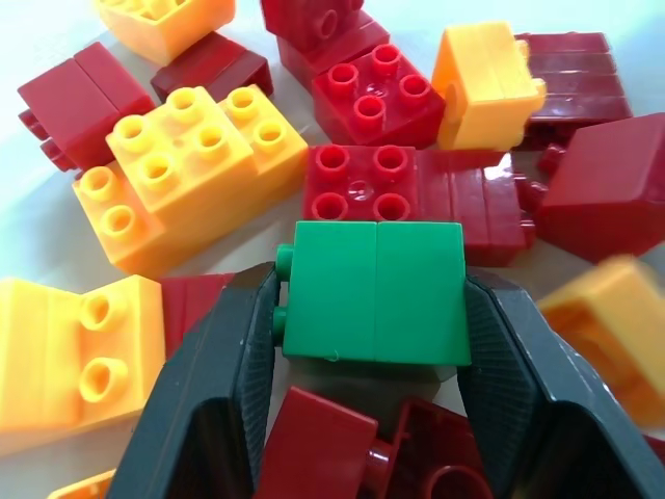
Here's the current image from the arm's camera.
Estimate the green block's real width, not how big it looks in the image. In cm, please. Reply in plain English. -> It measures about 3.9 cm.
